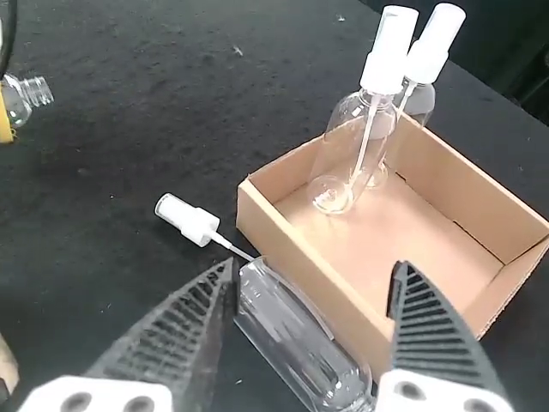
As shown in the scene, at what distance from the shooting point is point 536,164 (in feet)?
1.162

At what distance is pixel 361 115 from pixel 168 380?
0.201m

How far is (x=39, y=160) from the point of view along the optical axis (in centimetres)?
29.4

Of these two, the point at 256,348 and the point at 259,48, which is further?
the point at 259,48

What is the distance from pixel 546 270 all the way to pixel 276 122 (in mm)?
241

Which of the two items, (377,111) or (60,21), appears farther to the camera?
(60,21)

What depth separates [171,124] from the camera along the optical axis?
0.327m

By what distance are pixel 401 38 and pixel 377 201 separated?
0.442ft

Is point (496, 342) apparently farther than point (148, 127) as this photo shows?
No

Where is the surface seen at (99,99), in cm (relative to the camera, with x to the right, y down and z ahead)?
(-14.4, -8.7, 33.3)

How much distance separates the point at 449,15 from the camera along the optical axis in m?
0.218

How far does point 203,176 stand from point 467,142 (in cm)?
24.1

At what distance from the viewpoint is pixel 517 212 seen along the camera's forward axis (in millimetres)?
267

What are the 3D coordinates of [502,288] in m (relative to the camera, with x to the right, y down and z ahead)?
(0.150, 0.056, 0.251)

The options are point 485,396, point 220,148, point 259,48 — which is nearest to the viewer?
point 485,396

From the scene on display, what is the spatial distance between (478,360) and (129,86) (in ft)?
1.113

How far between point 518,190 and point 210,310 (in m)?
0.327

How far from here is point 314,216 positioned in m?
0.298

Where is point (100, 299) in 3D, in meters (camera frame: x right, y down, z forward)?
(-0.106, 0.061, 0.247)

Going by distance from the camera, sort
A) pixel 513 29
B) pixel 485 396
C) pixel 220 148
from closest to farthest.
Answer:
pixel 485 396, pixel 220 148, pixel 513 29

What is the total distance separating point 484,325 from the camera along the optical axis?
0.219 m

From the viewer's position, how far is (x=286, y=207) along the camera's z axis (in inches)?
11.81

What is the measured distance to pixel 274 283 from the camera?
0.257m
